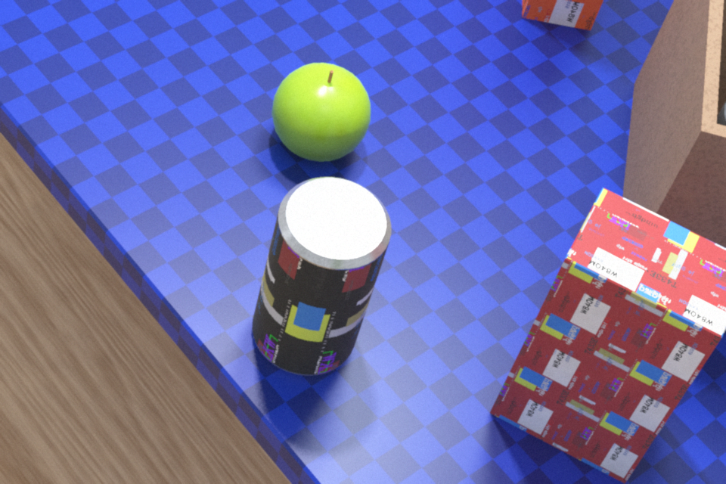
Which of the can near (320, 274) and pixel (72, 82) is at the greater distance from the camera?
Pixel (72, 82)
I want the depth gap: how far behind the box near (618, 336) is pixel (620, 116)?
About 0.28 meters
how far away is pixel (561, 316) from the camera in this shot
About 0.91 meters
camera to pixel (339, 97) distance pls
About 1.06 meters
quick q: pixel (662, 167) farther from cam than pixel (595, 64)? (yes/no)
No
The can near (320, 274) and pixel (13, 409): distance?
About 0.88 meters
